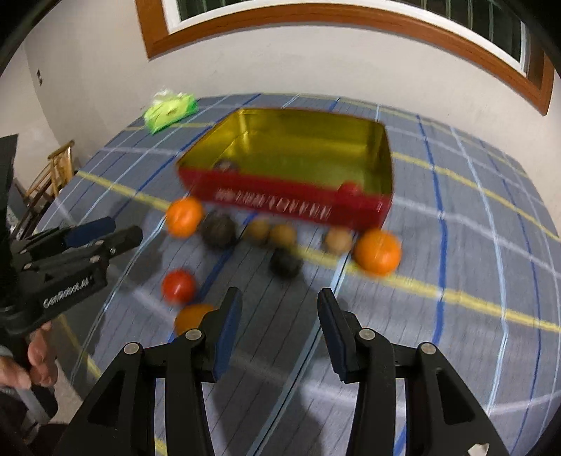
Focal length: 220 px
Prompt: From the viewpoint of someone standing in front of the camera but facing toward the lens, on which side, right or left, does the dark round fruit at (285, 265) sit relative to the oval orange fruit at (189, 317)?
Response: left

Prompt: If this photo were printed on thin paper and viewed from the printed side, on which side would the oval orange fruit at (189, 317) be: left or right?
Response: left

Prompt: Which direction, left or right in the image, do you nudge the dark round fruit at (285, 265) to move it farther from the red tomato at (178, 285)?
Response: right

